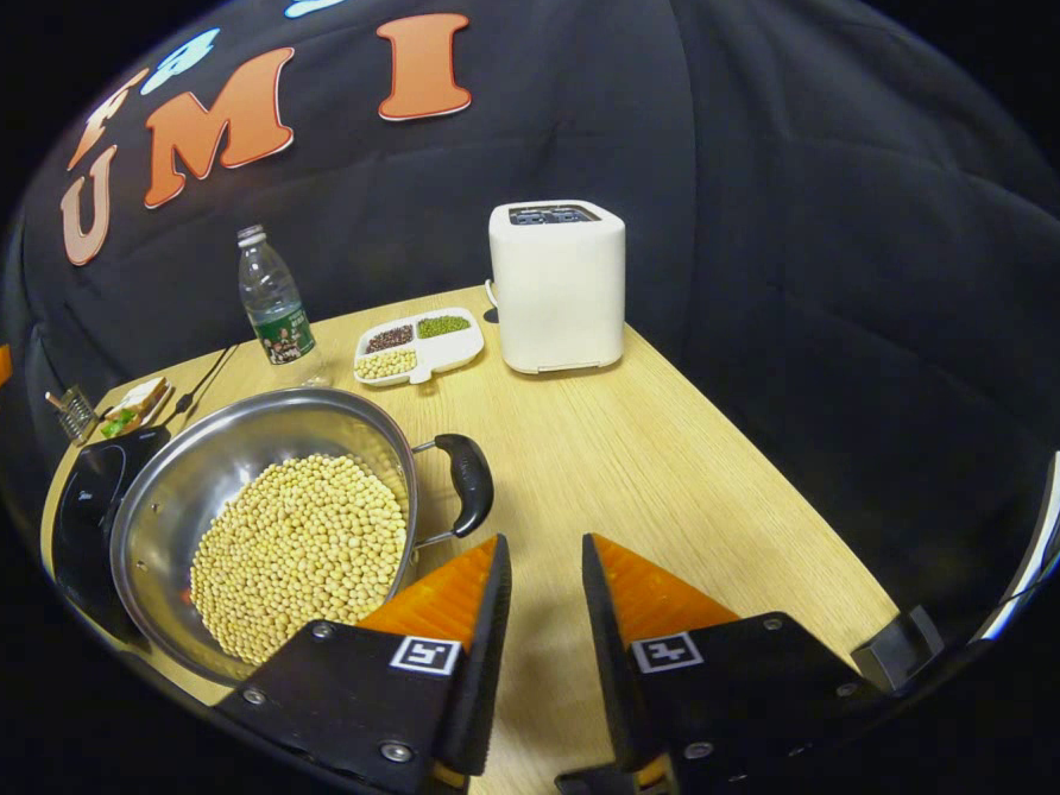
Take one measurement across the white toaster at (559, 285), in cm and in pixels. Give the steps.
Real span ≈ 11.1 cm
Edge pixels: (496, 290), (624, 281)
Apparent span = √((624 - 496)² + (290 - 281)²) = 128 px
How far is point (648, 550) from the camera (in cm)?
20.5
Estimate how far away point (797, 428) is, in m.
0.606
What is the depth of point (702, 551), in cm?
19.7
